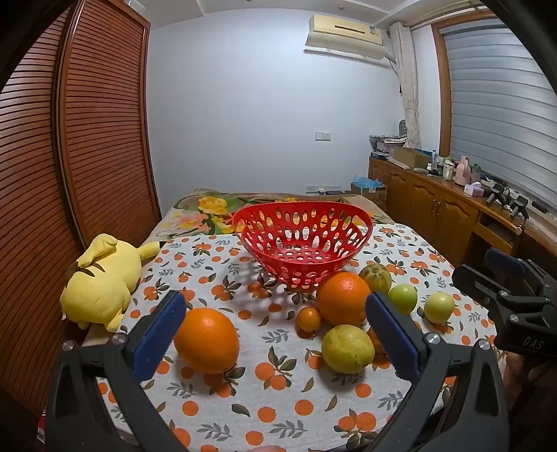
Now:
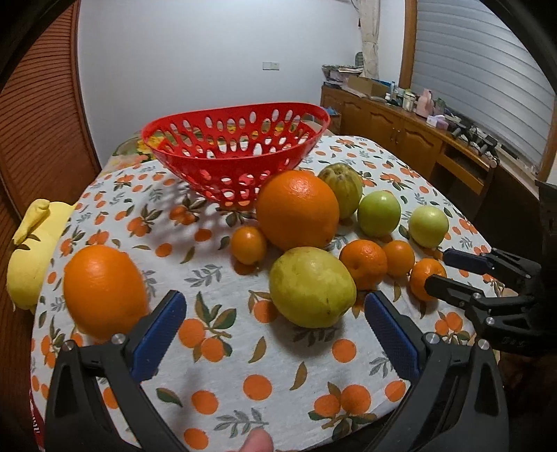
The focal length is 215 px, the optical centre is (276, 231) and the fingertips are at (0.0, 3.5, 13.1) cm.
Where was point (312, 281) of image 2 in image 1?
[348, 345]
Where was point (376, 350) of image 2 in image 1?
[384, 393]
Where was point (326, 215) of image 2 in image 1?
[362, 305]
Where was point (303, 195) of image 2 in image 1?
[349, 292]
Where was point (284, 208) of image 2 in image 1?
[336, 299]
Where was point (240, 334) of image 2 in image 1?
[297, 375]
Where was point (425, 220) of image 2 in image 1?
[436, 304]
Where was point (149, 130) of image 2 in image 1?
[235, 219]
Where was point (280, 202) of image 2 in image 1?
[334, 295]
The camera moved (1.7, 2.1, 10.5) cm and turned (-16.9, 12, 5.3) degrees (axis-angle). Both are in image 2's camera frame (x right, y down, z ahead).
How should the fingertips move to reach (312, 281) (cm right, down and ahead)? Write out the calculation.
Same point in image 1: (348, 345)
Lens distortion: too large to triangulate
Depth ≈ 13.1 cm
Right of the camera ≈ 2.2 cm
Down from the camera ≈ 3.2 cm
From the fingertips = (right, down, depth) - fingertips = (2.2, 3.2, 13.1) - (0.0, 3.5, 13.1) = (2.2, -0.3, 0.0) cm
Would the fingertips close on that exact spot? maybe
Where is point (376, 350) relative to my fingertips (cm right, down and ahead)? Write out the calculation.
Same point in image 1: (384, 393)
Lens distortion: too large to triangulate
Depth ≈ 14.3 cm
Right of the camera ≈ 8.2 cm
Down from the camera ≈ 9.9 cm
From the fingertips = (right, down, depth) - fingertips = (8.2, 9.9, 14.3) - (0.0, 3.5, 13.1) = (8.2, 6.4, 1.2) cm
Would the fingertips close on that exact spot? no
